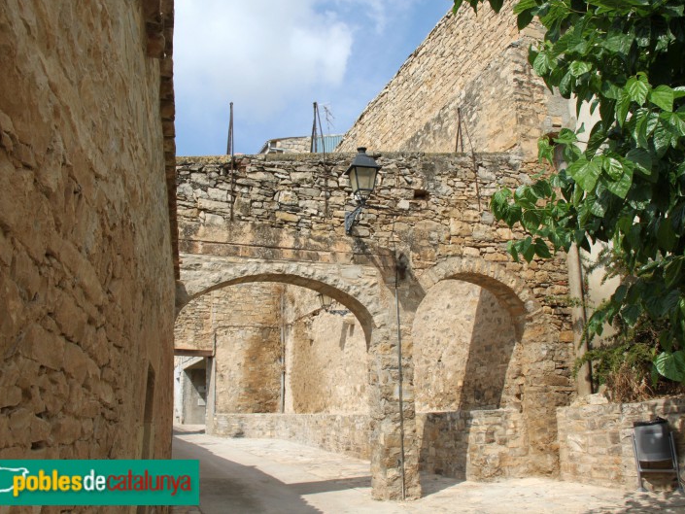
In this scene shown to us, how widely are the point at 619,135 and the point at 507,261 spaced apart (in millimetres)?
5609

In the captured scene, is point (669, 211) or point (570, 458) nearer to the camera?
point (669, 211)

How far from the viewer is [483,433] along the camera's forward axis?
874cm

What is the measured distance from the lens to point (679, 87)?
304 cm

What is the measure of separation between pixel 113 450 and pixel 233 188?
18.9 feet

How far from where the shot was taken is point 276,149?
1056 inches

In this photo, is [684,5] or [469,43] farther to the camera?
[469,43]

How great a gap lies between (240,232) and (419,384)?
5.49 meters

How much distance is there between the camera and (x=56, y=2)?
1616 millimetres

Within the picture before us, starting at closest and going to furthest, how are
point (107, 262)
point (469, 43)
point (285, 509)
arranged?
point (107, 262)
point (285, 509)
point (469, 43)

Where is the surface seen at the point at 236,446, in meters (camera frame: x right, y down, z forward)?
(-2.44, 4.37, 14.89)

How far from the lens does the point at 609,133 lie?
3595mm

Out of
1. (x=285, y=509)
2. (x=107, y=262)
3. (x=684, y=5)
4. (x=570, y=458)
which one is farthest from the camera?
(x=570, y=458)

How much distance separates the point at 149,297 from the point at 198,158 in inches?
170

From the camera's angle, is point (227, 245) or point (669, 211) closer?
point (669, 211)

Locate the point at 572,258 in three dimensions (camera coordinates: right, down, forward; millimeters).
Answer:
(3410, 29, 9438)

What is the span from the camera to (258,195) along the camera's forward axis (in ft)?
27.1

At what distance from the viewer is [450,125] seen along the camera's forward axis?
12450 millimetres

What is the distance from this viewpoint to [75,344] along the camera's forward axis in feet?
6.38

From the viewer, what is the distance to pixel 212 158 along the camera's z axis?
8.12 meters

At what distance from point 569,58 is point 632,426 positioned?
17.1ft

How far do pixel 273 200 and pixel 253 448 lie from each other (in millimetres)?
7935

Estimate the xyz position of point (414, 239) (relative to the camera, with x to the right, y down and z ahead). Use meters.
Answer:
(0.98, -0.24, 8.71)
